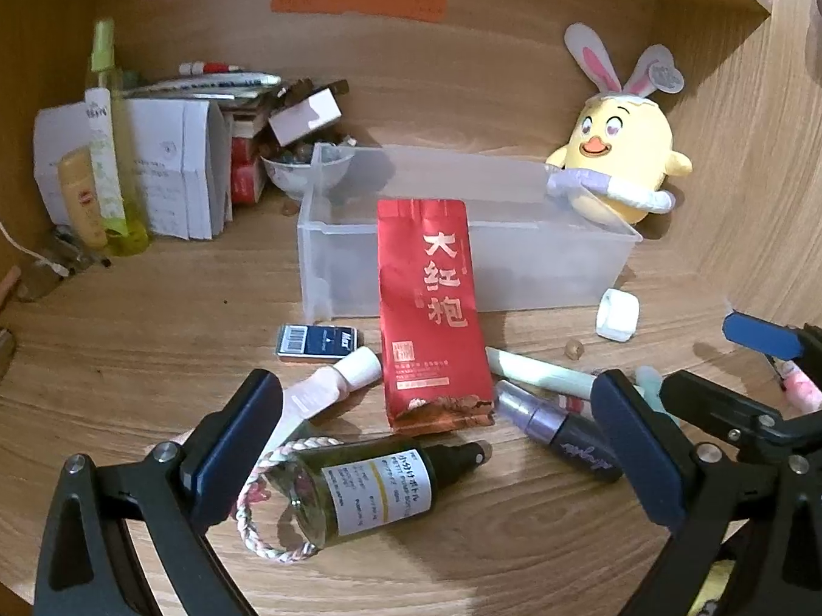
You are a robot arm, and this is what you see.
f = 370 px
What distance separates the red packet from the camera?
8.0 inches
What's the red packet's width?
2.2 inches
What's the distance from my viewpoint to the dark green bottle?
4.6 inches
